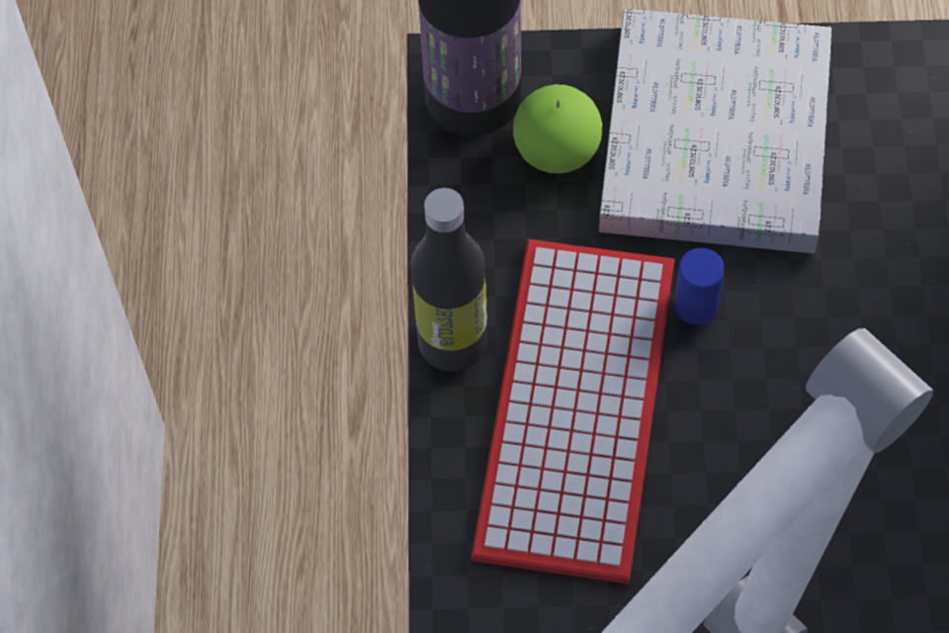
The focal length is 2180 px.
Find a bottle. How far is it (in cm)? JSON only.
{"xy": [449, 287], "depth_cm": 174.5}
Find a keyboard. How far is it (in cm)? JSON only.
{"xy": [574, 412], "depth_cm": 183.8}
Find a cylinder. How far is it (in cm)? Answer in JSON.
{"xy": [699, 286], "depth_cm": 182.8}
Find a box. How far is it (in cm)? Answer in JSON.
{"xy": [718, 131], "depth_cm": 194.2}
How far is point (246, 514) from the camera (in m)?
2.770
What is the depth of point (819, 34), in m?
1.988
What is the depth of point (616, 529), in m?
1.785
